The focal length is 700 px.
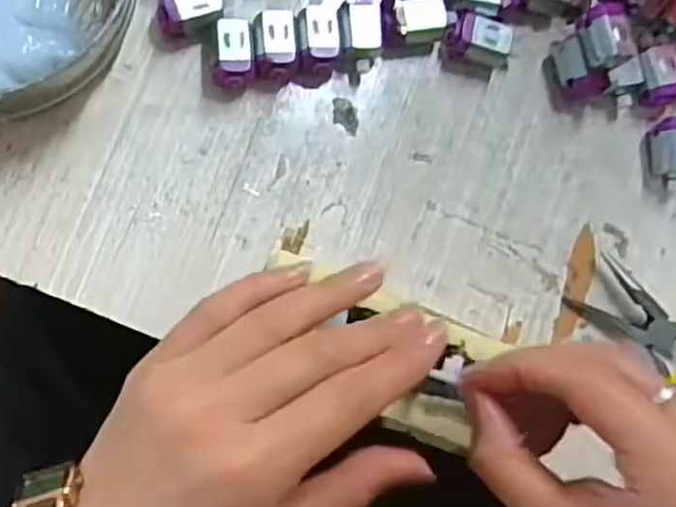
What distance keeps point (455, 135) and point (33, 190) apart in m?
0.196

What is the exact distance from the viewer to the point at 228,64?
12.19 inches

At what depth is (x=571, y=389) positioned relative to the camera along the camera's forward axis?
241 mm

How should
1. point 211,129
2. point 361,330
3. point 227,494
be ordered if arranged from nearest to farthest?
point 227,494
point 361,330
point 211,129

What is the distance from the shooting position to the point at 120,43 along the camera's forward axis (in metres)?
0.308

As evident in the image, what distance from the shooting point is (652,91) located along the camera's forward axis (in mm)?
364

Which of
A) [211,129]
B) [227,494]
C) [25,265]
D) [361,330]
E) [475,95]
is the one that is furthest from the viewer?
[475,95]

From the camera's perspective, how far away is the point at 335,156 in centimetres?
33.1

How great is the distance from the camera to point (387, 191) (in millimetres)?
335

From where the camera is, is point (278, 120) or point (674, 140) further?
point (674, 140)

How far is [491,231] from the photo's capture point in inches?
13.53

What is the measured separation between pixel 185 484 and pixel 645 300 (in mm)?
245

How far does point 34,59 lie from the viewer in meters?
0.291

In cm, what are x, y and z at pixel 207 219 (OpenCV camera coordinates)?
(-5.8, -1.5, 31.0)

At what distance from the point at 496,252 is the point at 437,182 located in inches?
1.68

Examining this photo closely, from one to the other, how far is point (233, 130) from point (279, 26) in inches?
1.94

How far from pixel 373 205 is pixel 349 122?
4.0 cm

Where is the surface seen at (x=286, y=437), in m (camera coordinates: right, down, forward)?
(-0.016, 0.055, 0.207)

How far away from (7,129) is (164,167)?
7.0 centimetres

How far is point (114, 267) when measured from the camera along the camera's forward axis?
0.978 feet

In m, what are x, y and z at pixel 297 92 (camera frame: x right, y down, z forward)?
(-0.019, -0.074, 0.328)

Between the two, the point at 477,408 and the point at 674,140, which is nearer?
the point at 477,408

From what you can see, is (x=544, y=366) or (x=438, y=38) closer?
(x=544, y=366)
